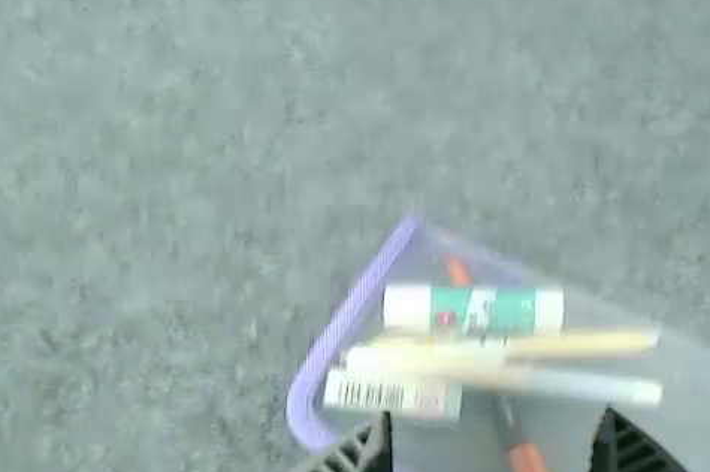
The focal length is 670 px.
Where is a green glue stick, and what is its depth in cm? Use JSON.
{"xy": [414, 308], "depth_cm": 30.8}
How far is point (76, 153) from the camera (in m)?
0.345
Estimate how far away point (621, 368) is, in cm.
33.3
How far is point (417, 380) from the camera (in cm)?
29.4
